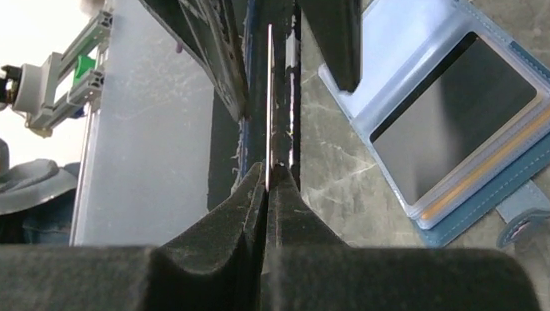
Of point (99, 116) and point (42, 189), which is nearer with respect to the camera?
point (99, 116)

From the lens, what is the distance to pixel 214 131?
42.8 cm

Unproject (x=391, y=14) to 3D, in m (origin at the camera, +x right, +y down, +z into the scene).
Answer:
(0.074, -0.089, 0.266)

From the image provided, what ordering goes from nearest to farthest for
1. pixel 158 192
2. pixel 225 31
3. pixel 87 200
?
pixel 225 31, pixel 158 192, pixel 87 200

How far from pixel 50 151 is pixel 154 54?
719 millimetres

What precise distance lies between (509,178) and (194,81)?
0.359m

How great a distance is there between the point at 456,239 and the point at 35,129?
1.036 m

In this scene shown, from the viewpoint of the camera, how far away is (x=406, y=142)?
244 mm

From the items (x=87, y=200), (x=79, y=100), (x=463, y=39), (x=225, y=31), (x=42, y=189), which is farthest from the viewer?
(x=42, y=189)

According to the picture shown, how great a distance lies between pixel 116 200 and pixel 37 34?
229.2 cm

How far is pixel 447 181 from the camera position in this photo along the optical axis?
220 millimetres

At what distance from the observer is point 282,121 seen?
13.88 inches

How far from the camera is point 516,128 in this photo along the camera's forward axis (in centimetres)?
19.7

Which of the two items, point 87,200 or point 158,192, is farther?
point 87,200

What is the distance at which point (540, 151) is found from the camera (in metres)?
0.193

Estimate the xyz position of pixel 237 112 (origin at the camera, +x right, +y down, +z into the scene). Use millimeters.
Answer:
(-14, -17, 165)

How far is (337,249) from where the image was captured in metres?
0.034

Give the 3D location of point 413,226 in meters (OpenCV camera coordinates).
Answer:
(0.078, 0.040, 0.247)

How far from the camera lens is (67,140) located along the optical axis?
1107 mm

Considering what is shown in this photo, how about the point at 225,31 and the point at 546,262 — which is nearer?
the point at 225,31

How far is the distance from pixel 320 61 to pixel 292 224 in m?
0.255

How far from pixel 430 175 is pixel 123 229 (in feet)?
1.484

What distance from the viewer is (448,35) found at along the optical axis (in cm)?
23.3
